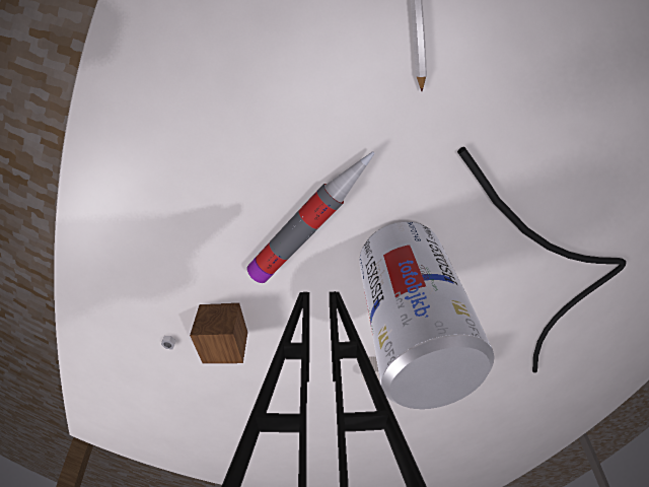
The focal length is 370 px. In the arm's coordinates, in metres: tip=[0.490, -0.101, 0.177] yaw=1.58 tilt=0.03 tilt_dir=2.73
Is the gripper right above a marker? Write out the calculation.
Marker: pixel (305, 222)
Going straight down, the gripper lands at: (314, 181)
Offset right in the image ~ -0.007 m
Offset up in the image ~ -0.022 m
Image right, in the arm's axes = (cos(yaw), sin(yaw)) = (cos(1.58), sin(1.58)) = (-0.009, 1.000)
Image up, in the arm's axes = (-sin(yaw), cos(yaw)) = (-1.000, -0.009)
Move = offset right * image right + offset up * image up = -0.007 * (-0.009, 1.000) + (-0.022) * (-1.000, -0.009) = (0.022, -0.007) m
Target = tip + move = (0.490, -0.101) + (0.022, -0.007) = (0.512, -0.108) m
Length of the move = sqrt(0.022**2 + (-0.007)**2) = 0.023 m
Lined up (within 0.02 m)? 0.023 >= 0.02, so no
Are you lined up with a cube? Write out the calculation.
Cube: pixel (219, 333)
Going straight down, the gripper lands at: (314, 181)
Offset right in the image ~ -0.078 m
Offset up in the image ~ -0.111 m
Image right, in the arm's axes = (cos(yaw), sin(yaw)) = (cos(1.58), sin(1.58)) = (-0.009, 1.000)
Image up, in the arm's axes = (-sin(yaw), cos(yaw)) = (-1.000, -0.009)
Move = offset right * image right + offset up * image up = -0.078 * (-0.009, 1.000) + (-0.111) * (-1.000, -0.009) = (0.112, -0.077) m
Target = tip + move = (0.490, -0.101) + (0.112, -0.077) = (0.602, -0.178) m
Length of the move = sqrt(0.112**2 + (-0.077)**2) = 0.136 m
Lined up (within 0.02 m)? 0.136 >= 0.02, so no
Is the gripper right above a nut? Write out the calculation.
Nut: pixel (168, 342)
Going straight down, the gripper lands at: (314, 181)
Offset right in the image ~ -0.143 m
Offset up in the image ~ -0.158 m
Image right, in the arm's axes = (cos(yaw), sin(yaw)) = (cos(1.58), sin(1.58)) = (-0.009, 1.000)
Image up, in the arm's axes = (-sin(yaw), cos(yaw)) = (-1.000, -0.009)
Move = offset right * image right + offset up * image up = -0.143 * (-0.009, 1.000) + (-0.158) * (-1.000, -0.009) = (0.159, -0.142) m
Target = tip + move = (0.490, -0.101) + (0.159, -0.142) = (0.649, -0.243) m
Length of the move = sqrt(0.159**2 + (-0.142)**2) = 0.213 m
Lined up (within 0.02 m)? 0.213 >= 0.02, so no
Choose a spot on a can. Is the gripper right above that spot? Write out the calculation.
Can: pixel (421, 320)
Going straight down, the gripper lands at: (314, 181)
Offset right in the image ~ 0.054 m
Offset up in the image ~ -0.033 m
Image right, in the arm's axes = (cos(yaw), sin(yaw)) = (cos(1.58), sin(1.58)) = (-0.009, 1.000)
Image up, in the arm's axes = (-sin(yaw), cos(yaw)) = (-1.000, -0.009)
Move = offset right * image right + offset up * image up = 0.054 * (-0.009, 1.000) + (-0.033) * (-1.000, -0.009) = (0.033, 0.054) m
Target = tip + move = (0.490, -0.101) + (0.033, 0.054) = (0.523, -0.047) m
Length of the move = sqrt(0.033**2 + 0.054**2) = 0.063 m
Lined up (within 0.02 m)? 0.063 >= 0.02, so no
